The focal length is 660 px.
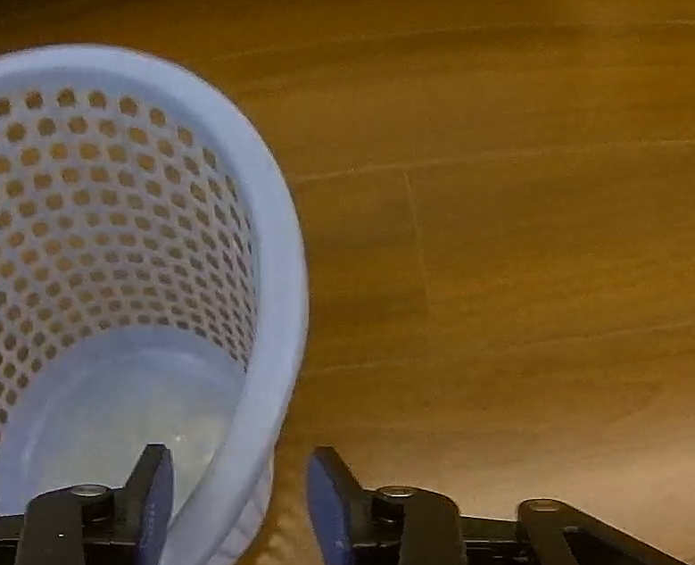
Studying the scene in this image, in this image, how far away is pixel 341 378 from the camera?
36.5cm

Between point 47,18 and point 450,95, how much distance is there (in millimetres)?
386

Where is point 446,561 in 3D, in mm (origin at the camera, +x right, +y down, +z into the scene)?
(13, 33, 75)

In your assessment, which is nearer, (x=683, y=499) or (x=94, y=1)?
(x=683, y=499)

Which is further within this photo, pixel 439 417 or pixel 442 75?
pixel 442 75

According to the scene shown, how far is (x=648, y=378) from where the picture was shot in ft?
1.16

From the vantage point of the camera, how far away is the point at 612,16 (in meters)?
0.50

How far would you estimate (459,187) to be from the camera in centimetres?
42.2

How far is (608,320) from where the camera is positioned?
0.37 m

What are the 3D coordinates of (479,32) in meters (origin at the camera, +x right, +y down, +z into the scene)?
(0.110, -0.194, 0.493)

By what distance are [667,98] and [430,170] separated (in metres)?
0.21

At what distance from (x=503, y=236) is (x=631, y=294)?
0.09 metres

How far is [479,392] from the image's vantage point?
35.6 cm

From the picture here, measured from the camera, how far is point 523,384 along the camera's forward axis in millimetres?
357

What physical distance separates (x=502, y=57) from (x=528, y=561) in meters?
0.46

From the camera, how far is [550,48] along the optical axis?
0.48 meters

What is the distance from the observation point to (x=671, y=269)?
15.20 inches

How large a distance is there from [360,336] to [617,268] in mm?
166

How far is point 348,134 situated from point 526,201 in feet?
0.42

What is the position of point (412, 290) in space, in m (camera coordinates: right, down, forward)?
(0.038, 0.004, 0.389)

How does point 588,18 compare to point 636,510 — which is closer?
point 636,510
